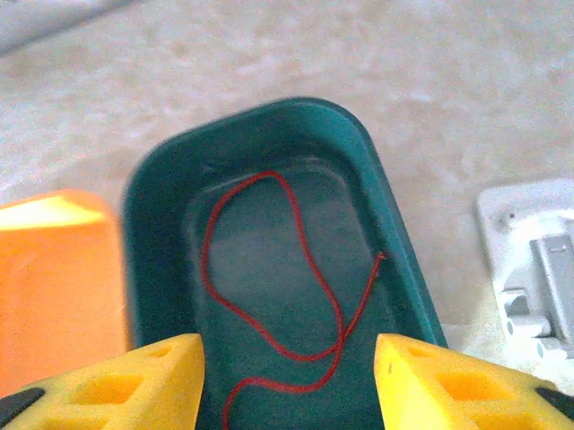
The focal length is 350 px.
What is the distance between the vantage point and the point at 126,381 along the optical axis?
70 mm

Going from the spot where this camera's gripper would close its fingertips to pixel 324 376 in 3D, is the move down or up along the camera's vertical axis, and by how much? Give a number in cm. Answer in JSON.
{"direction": "down", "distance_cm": 7.0}

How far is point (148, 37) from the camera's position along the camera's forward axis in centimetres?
35.1

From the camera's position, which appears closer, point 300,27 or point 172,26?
point 300,27

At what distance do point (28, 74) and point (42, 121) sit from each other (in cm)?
6.6

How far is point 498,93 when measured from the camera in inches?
10.48

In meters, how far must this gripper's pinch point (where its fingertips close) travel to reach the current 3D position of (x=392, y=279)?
0.151

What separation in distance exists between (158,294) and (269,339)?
8.2 cm

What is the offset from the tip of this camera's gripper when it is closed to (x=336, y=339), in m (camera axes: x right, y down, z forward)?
(0.033, 0.046, 0.146)

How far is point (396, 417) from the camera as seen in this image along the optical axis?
0.078 meters

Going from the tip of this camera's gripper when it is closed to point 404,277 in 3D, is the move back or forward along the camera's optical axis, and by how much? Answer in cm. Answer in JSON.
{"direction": "forward", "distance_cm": 10.4}

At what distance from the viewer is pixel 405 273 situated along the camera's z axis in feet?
0.634

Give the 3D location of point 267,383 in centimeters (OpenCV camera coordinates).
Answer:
(-1.3, 11.3, 24.0)

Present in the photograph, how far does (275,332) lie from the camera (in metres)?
0.248

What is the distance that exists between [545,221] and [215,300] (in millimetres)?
225

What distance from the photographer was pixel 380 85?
0.287 m

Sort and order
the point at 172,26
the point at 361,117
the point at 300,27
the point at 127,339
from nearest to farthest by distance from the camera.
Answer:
the point at 127,339 → the point at 361,117 → the point at 300,27 → the point at 172,26

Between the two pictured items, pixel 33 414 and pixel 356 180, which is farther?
pixel 356 180

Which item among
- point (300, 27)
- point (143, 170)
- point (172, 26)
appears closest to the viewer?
point (143, 170)

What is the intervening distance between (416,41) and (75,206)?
29.6 centimetres

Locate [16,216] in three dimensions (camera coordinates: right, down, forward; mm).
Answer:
(-195, -2, 251)

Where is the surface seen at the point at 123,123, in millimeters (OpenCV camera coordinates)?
(-153, -90, 328)

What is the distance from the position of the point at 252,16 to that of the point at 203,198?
186 mm

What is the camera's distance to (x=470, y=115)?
266 millimetres

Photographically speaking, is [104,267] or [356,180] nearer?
[356,180]

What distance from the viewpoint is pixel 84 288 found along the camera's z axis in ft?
0.939

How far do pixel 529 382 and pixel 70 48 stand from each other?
45.9cm
